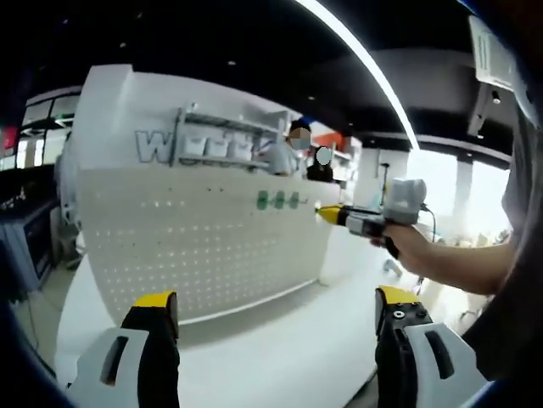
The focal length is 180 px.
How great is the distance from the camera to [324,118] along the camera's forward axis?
12.041ft

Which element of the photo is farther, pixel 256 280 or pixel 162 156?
pixel 162 156

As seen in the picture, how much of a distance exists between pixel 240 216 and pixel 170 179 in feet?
0.55

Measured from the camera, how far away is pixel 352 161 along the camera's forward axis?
4.47 metres

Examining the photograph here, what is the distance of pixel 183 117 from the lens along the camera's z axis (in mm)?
1748

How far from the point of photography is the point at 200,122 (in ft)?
7.57

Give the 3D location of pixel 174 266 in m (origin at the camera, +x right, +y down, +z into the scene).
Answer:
(-0.205, 0.120, 0.317)

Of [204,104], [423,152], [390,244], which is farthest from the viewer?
[423,152]

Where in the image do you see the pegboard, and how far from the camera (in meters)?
[187, 246], 0.328 meters

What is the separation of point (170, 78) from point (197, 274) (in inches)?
116.70

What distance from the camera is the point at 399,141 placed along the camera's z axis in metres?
4.23

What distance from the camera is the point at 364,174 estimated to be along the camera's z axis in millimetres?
4982

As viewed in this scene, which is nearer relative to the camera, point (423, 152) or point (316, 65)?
point (316, 65)

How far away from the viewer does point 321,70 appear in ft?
6.73

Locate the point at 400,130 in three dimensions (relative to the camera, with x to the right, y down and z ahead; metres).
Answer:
(3.264, -1.998, 3.516)

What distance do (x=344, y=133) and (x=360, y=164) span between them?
4.145 ft

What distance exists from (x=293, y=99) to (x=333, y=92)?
784mm

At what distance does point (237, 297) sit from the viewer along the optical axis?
0.44m
